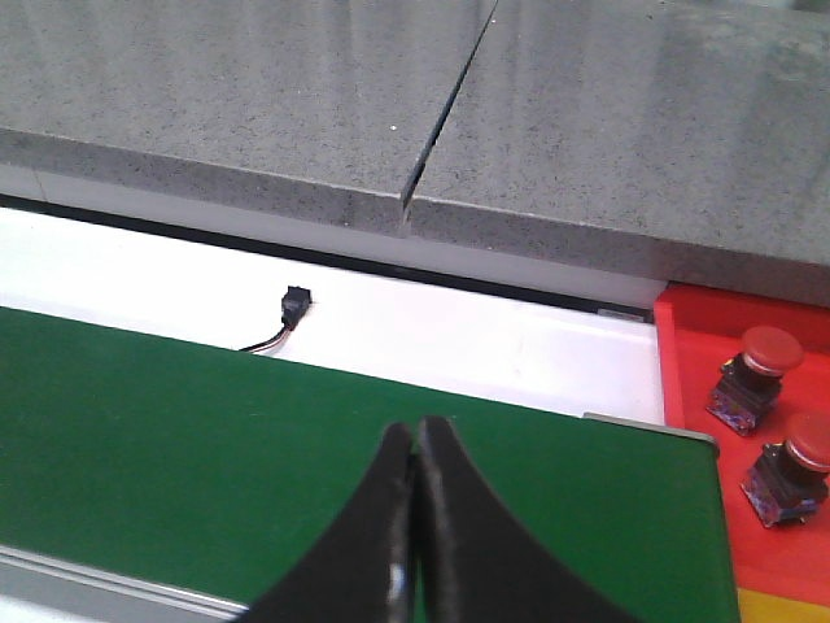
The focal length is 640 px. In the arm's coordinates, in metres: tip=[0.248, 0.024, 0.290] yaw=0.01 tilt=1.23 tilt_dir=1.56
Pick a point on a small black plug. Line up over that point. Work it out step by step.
Small black plug: pixel (298, 297)
Going straight down, the gripper lands: below the picture
Gap right in the picture ~ -0.089 m
Gap up in the picture ~ 0.342 m
Picture right, in the arm's axes = (cos(yaw), sin(yaw)) = (cos(0.01), sin(0.01)) = (1.000, 0.010)
Picture up, in the arm's axes = (-sin(yaw), cos(yaw)) = (-0.010, 1.000)
Move = gap right * picture right + gap up * picture up = -0.089 * (1.000, 0.010) + 0.342 * (-0.010, 1.000) = (-0.092, 0.341) m
Goal = tip + move = (0.248, 0.024) + (-0.092, 0.341) = (0.156, 0.365) m
Distance to move = sqrt((-0.092)**2 + 0.341**2) = 0.353 m
Lined up to begin with (within 0.02 m)? 0.353 >= 0.02, so no
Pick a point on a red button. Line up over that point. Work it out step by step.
Red button: pixel (770, 347)
Going straight down, the gripper lands: below the picture
Gap right in the picture ~ 0.239 m
Gap up in the picture ~ 0.233 m
Picture right, in the arm's axes = (cos(yaw), sin(yaw)) = (cos(0.01), sin(0.01)) = (1.000, 0.010)
Picture up, in the arm's axes = (-sin(yaw), cos(yaw)) = (-0.010, 1.000)
Move = gap right * picture right + gap up * picture up = 0.239 * (1.000, 0.010) + 0.233 * (-0.010, 1.000) = (0.237, 0.235) m
Goal = tip + move = (0.248, 0.024) + (0.237, 0.235) = (0.485, 0.259) m
Distance to move = sqrt(0.237**2 + 0.235**2) = 0.334 m
Lined up to begin with (within 0.02 m)? 0.334 >= 0.02, so no
